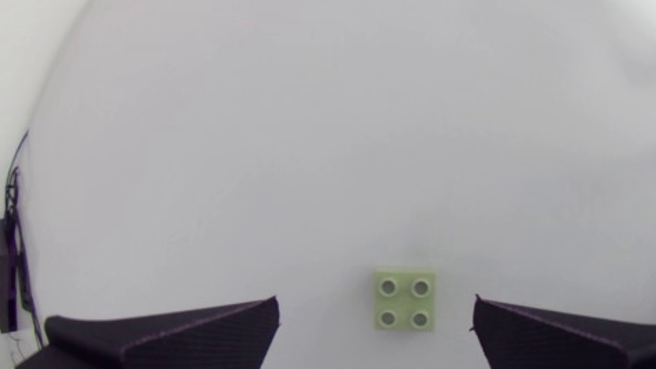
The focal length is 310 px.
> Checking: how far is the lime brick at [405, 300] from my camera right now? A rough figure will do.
about 15 cm
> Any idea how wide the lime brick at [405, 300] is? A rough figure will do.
about 3 cm
